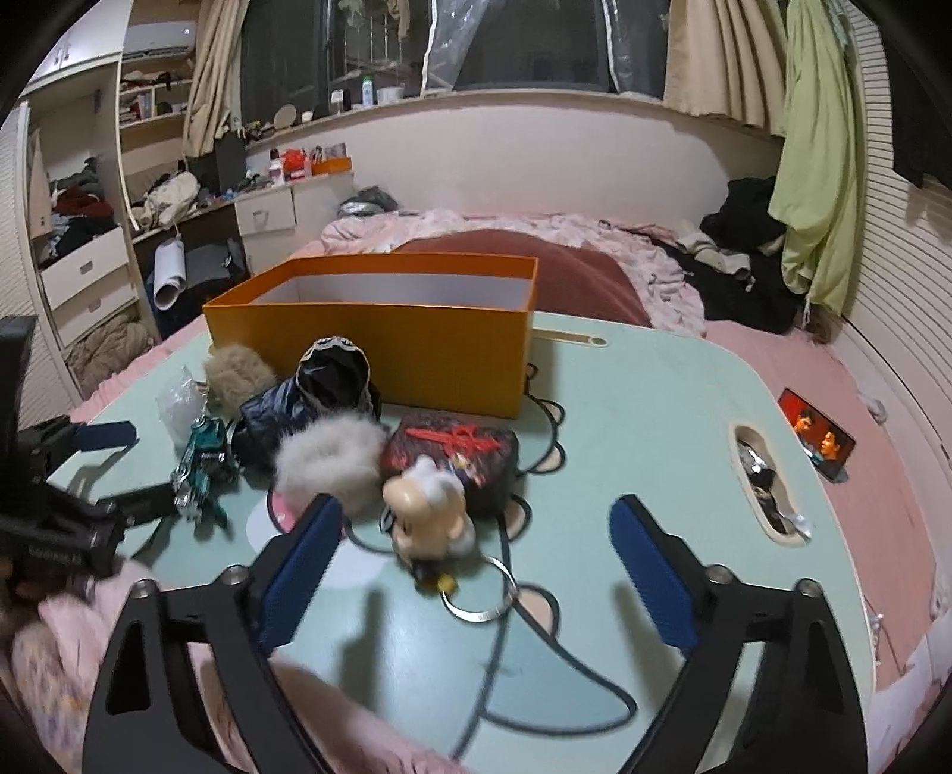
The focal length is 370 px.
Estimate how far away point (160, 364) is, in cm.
28.3
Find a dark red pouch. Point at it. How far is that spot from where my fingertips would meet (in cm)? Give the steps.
Where the fingertips would meet: pixel (476, 501), depth ~ 12.9 cm
Dark red pouch: pixel (481, 455), depth ~ 15.1 cm
Forward = object depth - fingertip depth = 15.1 - 12.9 = 2.2 cm
Right of the fingertips ~ 0.2 cm
Down from the fingertips ~ -1.3 cm
Total distance = sqrt(forward**2 + right**2 + down**2) = sqrt(2.2**2 + 0.2**2 + (-1.3)**2) = 2.6 cm
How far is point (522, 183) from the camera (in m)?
1.250
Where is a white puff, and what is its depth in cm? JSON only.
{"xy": [335, 455], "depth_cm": 15.2}
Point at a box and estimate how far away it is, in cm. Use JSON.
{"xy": [441, 326], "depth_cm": 18.7}
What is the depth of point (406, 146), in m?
1.266
